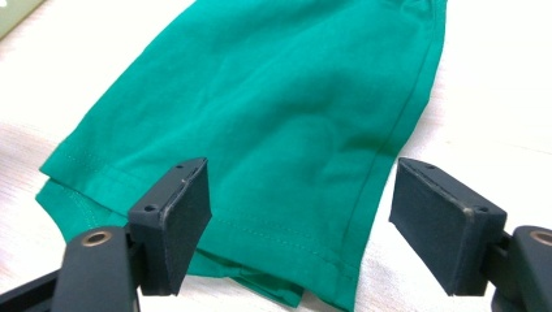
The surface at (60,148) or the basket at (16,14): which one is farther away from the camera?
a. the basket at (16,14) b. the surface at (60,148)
a
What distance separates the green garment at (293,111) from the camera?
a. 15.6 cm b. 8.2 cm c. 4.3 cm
a
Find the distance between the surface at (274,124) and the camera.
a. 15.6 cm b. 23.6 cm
a
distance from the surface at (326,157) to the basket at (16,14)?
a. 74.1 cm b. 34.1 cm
b
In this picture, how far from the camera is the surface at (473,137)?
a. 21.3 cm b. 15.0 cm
b
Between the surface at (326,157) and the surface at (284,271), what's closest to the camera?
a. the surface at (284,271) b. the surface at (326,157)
a
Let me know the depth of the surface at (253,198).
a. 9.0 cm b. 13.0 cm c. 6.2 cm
b
